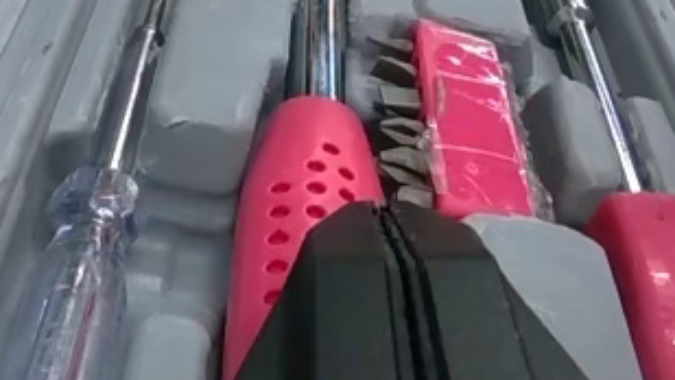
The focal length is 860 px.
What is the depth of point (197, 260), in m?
0.12
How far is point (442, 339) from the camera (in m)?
0.07
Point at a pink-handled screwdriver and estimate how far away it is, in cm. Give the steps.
Location: (313, 162)
Edge pixels: (256, 154), (377, 182)
Span in the image = √((377 - 256)² + (182 - 154)²) = 124 px
Real span ≈ 1.9 cm
Depth = focal length · real span / span in the image = 860 · 1.9 / 124 = 13.2 cm
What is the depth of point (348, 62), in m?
0.15
